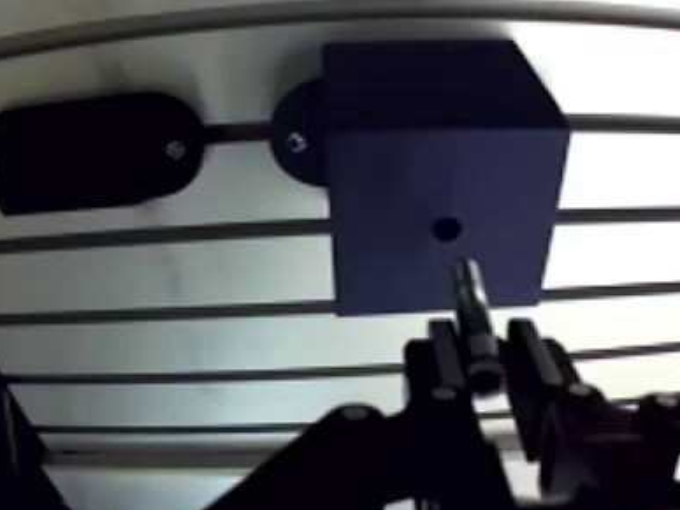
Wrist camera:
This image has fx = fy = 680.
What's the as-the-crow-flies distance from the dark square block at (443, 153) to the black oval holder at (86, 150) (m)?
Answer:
Roughly 0.144 m
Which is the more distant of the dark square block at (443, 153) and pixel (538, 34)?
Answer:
Pixel (538, 34)
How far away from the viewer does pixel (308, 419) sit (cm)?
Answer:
Roughly 39.3 cm
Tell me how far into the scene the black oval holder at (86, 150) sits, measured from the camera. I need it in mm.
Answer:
Roughly 255 mm
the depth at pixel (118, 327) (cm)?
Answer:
Roughly 34.1 cm
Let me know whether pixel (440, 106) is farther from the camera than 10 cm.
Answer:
Yep
